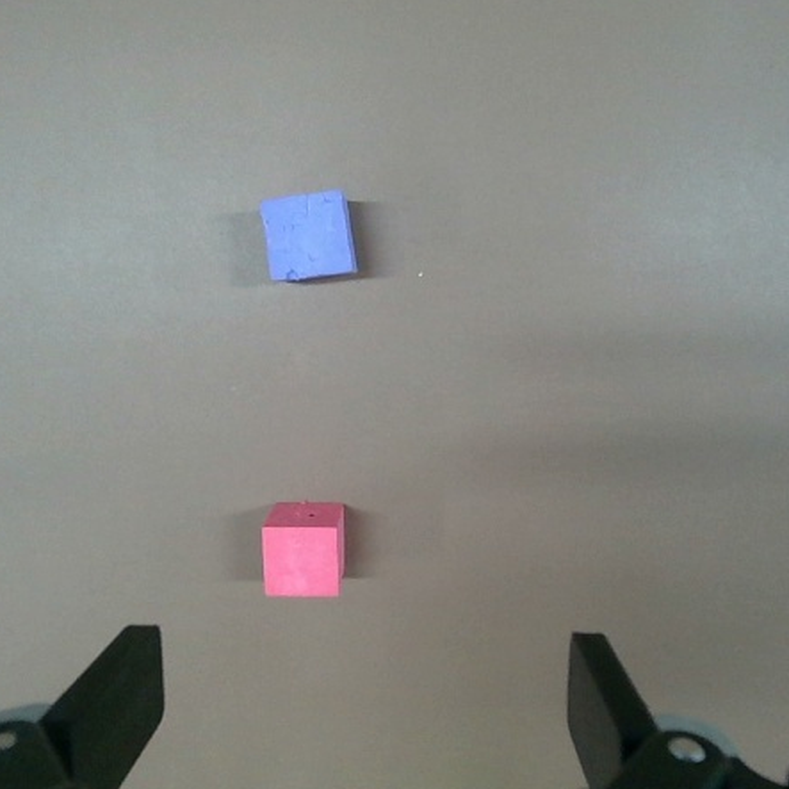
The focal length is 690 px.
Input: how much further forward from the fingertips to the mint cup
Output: I don't see any mint cup in this image.
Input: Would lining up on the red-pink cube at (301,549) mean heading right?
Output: no
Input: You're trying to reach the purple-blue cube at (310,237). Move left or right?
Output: That's left.
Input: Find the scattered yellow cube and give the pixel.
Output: I can't tell, because I don't see any scattered yellow cube.
